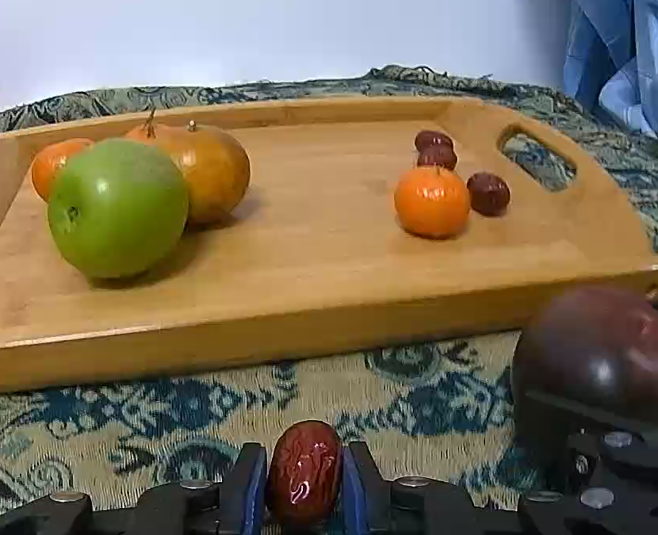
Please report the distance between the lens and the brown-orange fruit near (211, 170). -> The camera's distance to the brown-orange fruit near (211, 170) comes out to 268 mm.
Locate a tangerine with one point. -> (432, 200)
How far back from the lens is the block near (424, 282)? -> No block in view, so I can't say.
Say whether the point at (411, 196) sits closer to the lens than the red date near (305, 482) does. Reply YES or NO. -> NO.
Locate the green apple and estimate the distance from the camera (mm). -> (116, 207), 219 mm
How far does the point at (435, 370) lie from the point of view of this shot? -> The point at (435, 370) lies at roughly 223 mm from the camera.
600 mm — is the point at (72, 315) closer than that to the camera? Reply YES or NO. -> YES.
